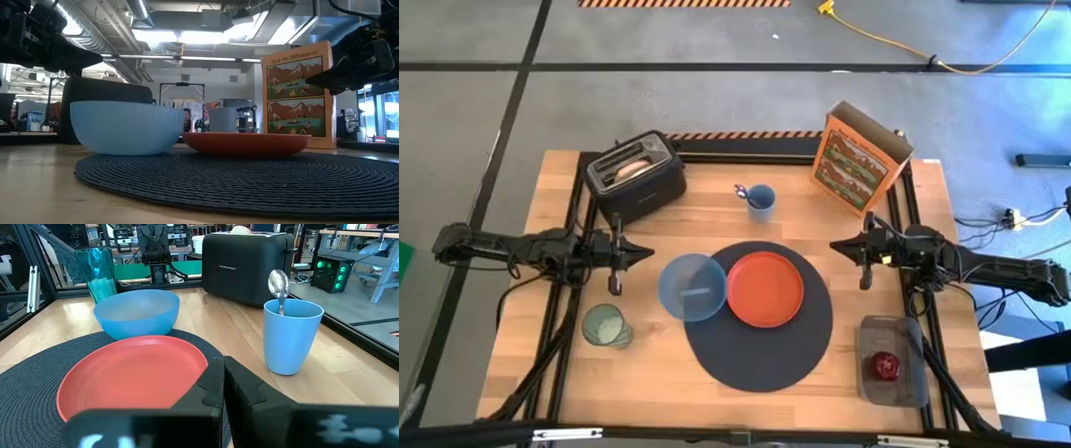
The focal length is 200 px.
Camera-wise, the spot at <67, 320> or the spoon seen at <278, 286>, which is closer?

The spoon seen at <278, 286>.

What's the range from the camera to the spot at <55, 263>?

65.9 cm.

Please compare the spot at <241, 435> and the spot at <73, 356> and say which is nearer to the camera.

The spot at <241, 435>.

The spot at <327, 366> nearer to the lens than the spot at <370, 296>?

Yes.

Find the depth of the spot at <272, 365>.

31.8 cm.

Can you measure the spot at <370, 296> to the spot at <73, 356>?

376.1 cm.

